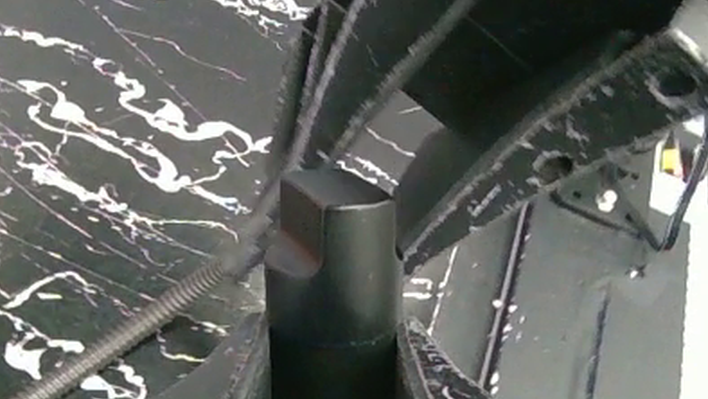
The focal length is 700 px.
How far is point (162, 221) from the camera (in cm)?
40.5
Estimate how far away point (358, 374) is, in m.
0.12
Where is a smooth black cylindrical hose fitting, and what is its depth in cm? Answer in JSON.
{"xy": [331, 256], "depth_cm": 11.5}
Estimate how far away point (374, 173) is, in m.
0.46
